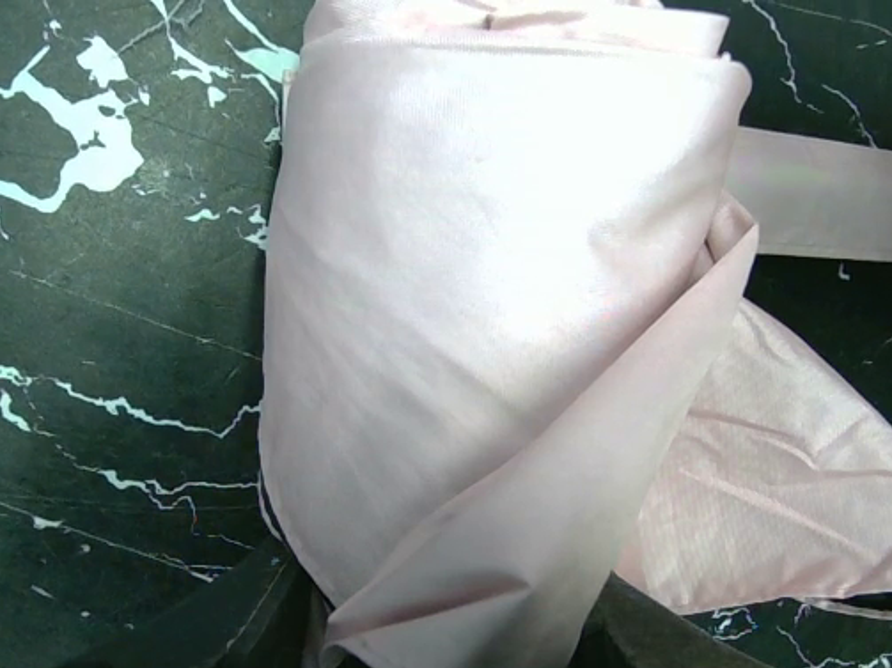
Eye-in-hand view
Tell me whether the pink fabric at 550,420 is left or right of the end effector.
A: left
B: right
Answer: B
